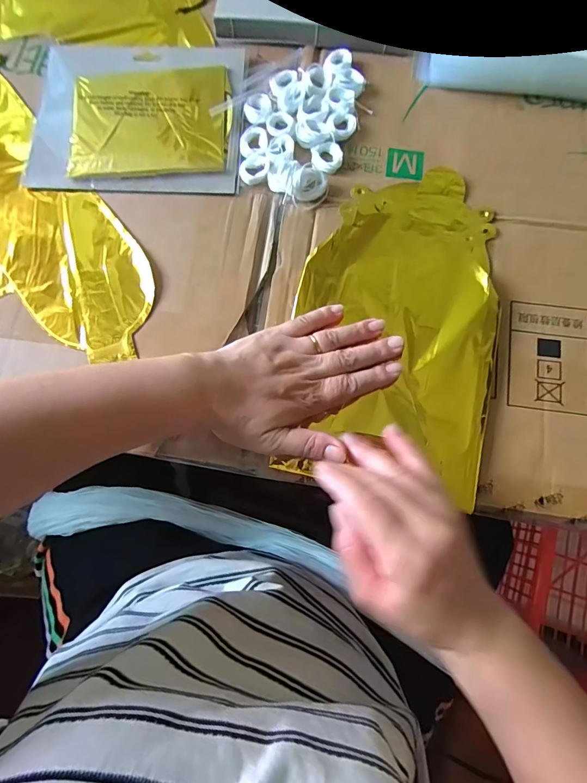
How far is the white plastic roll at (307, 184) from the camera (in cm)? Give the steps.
Endpoints: (309, 163), (309, 204)
Actual size: about 3.7 cm
Size in pixels = 204 - 163 = 41 px
Focal length: about 390 px
Distance from the camera = focal length * actual size / size in pixels = 390 * 3.7 / 41 = 35.2 cm
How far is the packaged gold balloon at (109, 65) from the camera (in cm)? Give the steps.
Endpoints: (36, 120), (240, 120)
Actual size: about 19.5 cm
Size in pixels = 240 - 36 = 204 px
Distance from the camera = focal length * actual size / size in pixels = 390 * 19.5 / 204 = 37.3 cm
